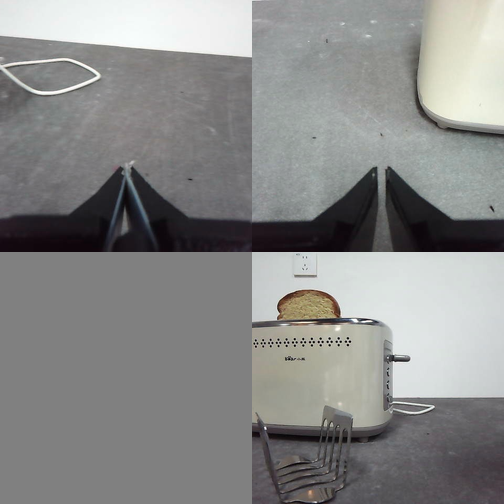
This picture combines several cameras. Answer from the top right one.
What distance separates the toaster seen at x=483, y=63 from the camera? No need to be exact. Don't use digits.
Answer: Seven inches.
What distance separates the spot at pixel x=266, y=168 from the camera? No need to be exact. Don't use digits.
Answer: Nine inches.
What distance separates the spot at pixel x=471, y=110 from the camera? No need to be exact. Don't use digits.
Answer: Nine inches.
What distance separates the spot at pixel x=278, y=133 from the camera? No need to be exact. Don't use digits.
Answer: Ten inches.
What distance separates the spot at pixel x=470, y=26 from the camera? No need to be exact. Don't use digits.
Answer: Seven inches.
